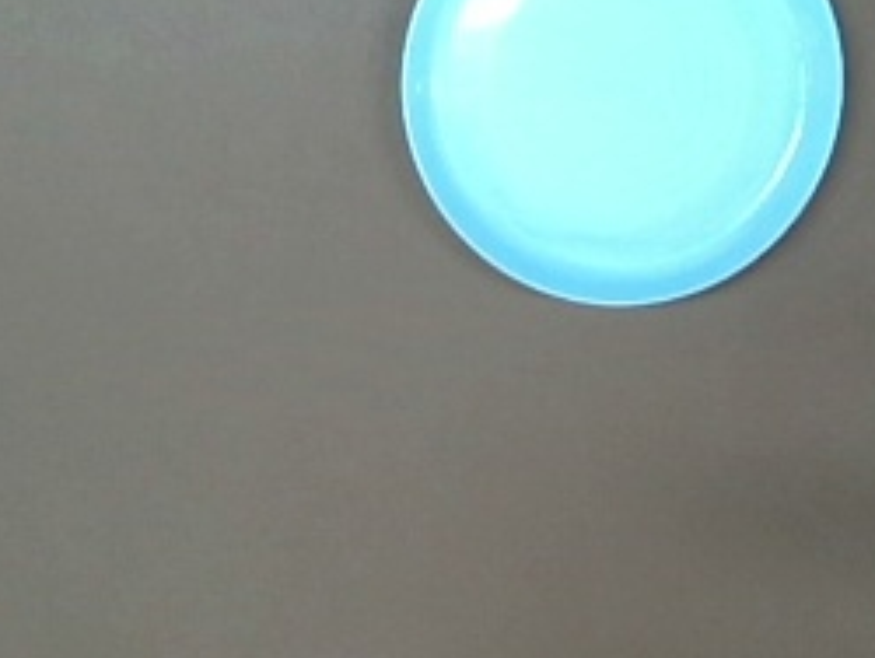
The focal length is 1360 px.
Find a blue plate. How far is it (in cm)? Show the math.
Pixel: (624, 75)
Opposite edges: (404, 82), (841, 82)
Span in pixels = 841 − 404 = 437 px
True span ≈ 18.5 cm
Distance from the camera = focal length × true span / span in pixels = 1360 × 18.5 / 437 = 57.6 cm
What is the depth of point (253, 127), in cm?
60.3
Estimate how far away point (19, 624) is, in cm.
65.1
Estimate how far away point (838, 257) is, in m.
0.596
